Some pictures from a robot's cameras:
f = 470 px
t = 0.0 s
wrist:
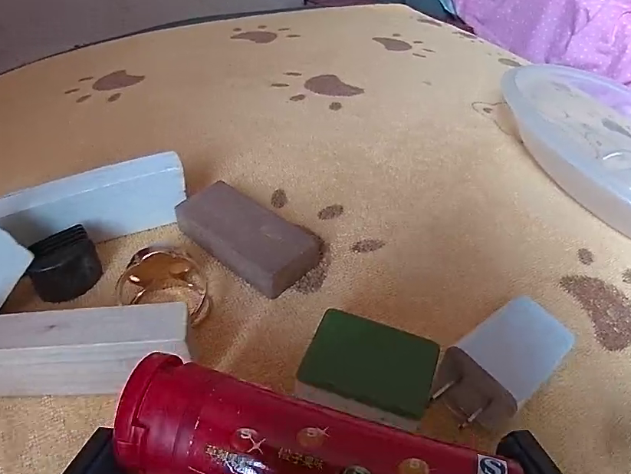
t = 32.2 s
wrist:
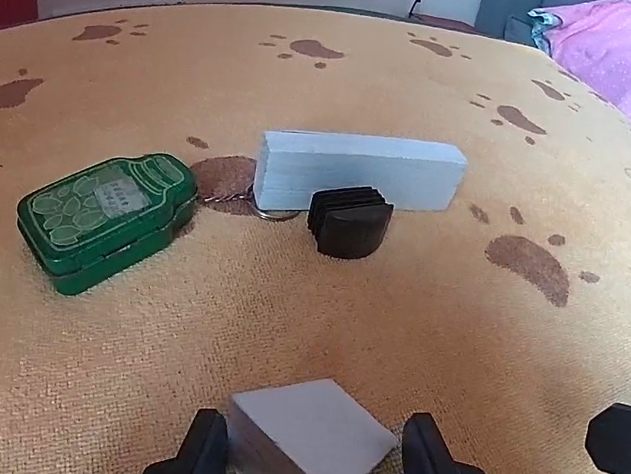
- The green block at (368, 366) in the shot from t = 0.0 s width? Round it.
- 4 centimeters
